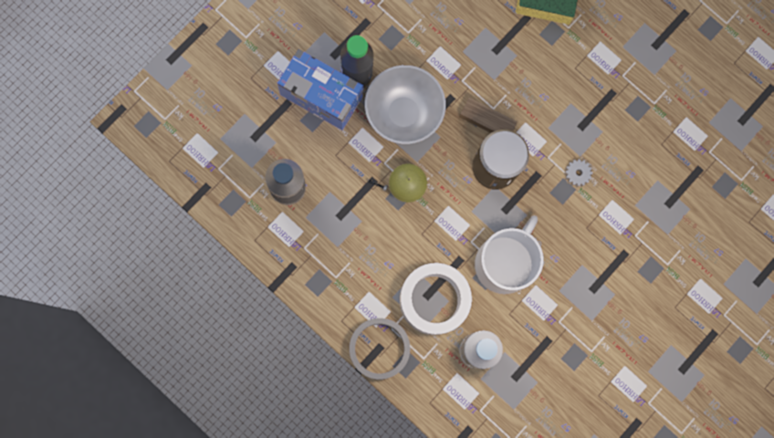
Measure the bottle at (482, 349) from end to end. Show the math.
True size: about 6.3 cm
Opposite edges: (460, 349), (502, 349)
Size in the image = 502 - 460 = 42 px
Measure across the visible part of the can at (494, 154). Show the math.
True size: about 7.1 cm
Opposite edges: (482, 143), (517, 175)
Size in the image = sqrt((517 - 482)^2 + (175 - 143)^2) = 47 px
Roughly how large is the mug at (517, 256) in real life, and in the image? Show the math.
True size: about 10.3 cm
Opposite edges: (478, 275), (540, 246)
Size in the image = sqrt((540 - 478)^2 + (275 - 246)^2) = 68 px
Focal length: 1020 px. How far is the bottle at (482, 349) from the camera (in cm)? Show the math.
Depth = focal length * true size / size in the image = 1020 * 6.3 / 42 = 153.0 cm
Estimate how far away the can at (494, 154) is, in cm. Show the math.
Depth = focal length * true size / size in the image = 1020 * 7.1 / 47 = 154.1 cm
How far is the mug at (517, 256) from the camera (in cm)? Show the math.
Depth = focal length * true size / size in the image = 1020 * 10.3 / 68 = 154.5 cm
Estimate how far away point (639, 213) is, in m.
1.626
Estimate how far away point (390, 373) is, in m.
1.551
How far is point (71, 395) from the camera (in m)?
1.685
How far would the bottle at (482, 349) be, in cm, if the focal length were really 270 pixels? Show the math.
Depth = focal length * true size / size in the image = 270 * 6.3 / 42 = 40.5 cm
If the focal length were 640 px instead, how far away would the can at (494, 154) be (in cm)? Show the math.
Depth = focal length * true size / size in the image = 640 * 7.1 / 47 = 96.7 cm
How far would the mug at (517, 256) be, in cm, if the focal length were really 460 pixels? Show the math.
Depth = focal length * true size / size in the image = 460 * 10.3 / 68 = 69.7 cm
